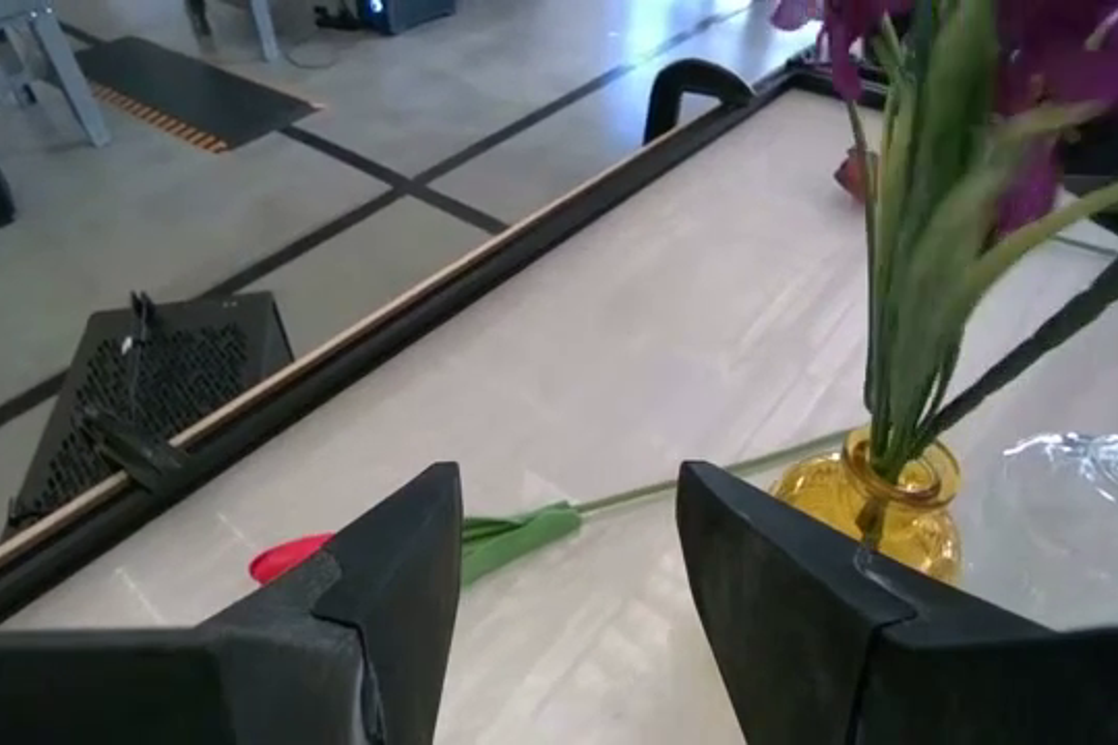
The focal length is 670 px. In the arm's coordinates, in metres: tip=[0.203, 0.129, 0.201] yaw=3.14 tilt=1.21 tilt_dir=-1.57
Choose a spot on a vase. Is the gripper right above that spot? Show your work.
Vase: at (829, 485)
Where the gripper would land: below the picture
Error right in the picture ≈ 0.097 m
Error up in the picture ≈ 0.078 m
Picture right, in the arm's axes = (cos(yaw), sin(yaw)) = (cos(3.14), sin(3.14)) = (-1.000, 0.002)
Picture up, in the arm's axes = (-sin(yaw), cos(yaw)) = (-0.002, -1.000)
Move = error right × picture right + error up × picture up = 0.097 × (-1.000, 0.002) + 0.078 × (-0.002, -1.000) = (-0.097, -0.078) m
New position = tip + move = (0.203, 0.129) + (-0.097, -0.078) = (0.106, 0.051) m
Length of the move = √((-0.097)² + (-0.078)²) = 0.124 m
Lined up (within 0.02 m)? 0.124 ≥ 0.02, so no
